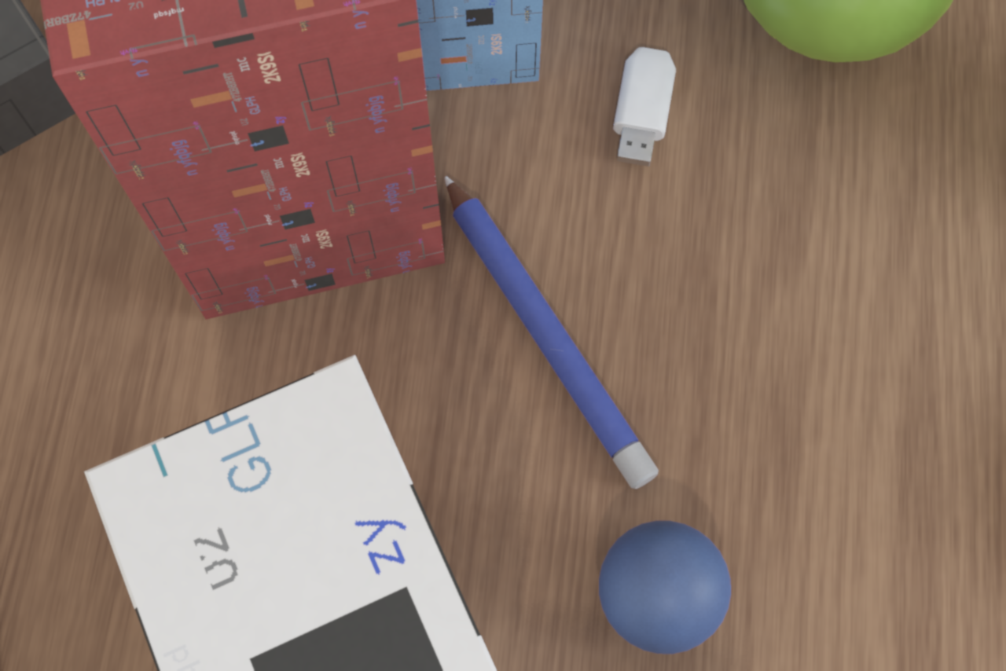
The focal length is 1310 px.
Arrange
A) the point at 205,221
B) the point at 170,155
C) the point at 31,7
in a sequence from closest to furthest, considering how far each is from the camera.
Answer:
the point at 170,155
the point at 205,221
the point at 31,7

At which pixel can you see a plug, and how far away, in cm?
(644,104), 47.7 cm

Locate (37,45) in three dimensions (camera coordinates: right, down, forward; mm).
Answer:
(-160, -100, 452)

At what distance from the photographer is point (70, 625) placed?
42.5 centimetres

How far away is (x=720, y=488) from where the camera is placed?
44.0 cm

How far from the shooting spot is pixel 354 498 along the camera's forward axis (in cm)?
28.5

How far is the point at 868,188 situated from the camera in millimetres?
476

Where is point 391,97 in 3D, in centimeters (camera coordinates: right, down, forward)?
(-3.0, -6.4, 35.0)

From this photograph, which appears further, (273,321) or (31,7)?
(31,7)

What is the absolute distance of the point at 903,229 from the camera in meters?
0.471

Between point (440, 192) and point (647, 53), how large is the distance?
0.092 m

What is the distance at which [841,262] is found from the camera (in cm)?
46.7

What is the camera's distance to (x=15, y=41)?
453mm

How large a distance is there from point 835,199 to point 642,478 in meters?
0.129

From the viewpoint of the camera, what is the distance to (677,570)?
1.280 feet

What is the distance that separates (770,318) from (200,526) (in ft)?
0.795

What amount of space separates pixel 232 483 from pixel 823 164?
278 mm

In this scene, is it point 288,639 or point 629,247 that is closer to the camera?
point 288,639
